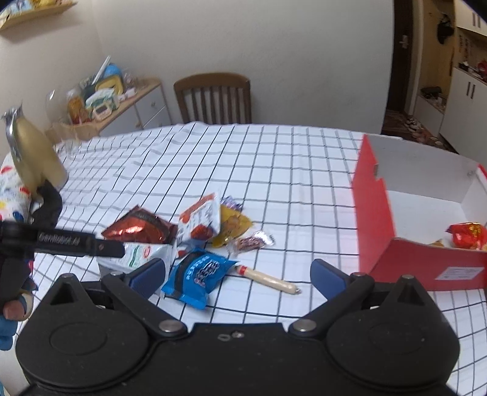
Starting from the centre of the picture, which direction leads away from the red box at <411, 190>, left or right?
Answer: left
One statement says the red box at <411, 190> is right of the image centre; another says it is left. Which should be accepted, the second or the first?
Answer: the first
